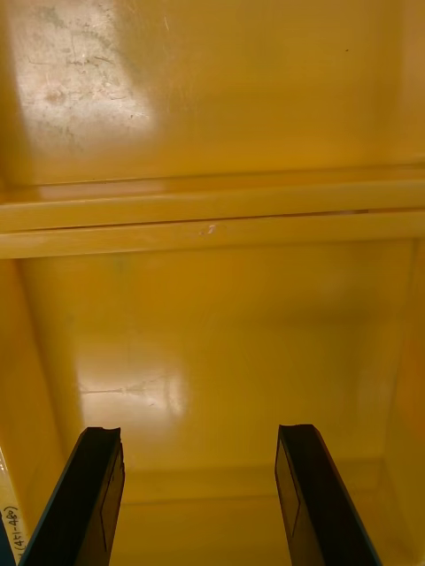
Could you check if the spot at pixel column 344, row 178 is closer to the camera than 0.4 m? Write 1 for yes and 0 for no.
1
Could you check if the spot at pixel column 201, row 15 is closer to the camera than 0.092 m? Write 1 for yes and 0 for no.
0
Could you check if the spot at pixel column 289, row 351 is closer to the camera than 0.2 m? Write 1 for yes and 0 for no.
0
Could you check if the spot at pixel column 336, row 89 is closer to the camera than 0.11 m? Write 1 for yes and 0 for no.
0
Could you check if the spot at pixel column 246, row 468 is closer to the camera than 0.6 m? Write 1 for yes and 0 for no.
1
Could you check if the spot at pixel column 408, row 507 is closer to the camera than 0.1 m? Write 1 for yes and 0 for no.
0
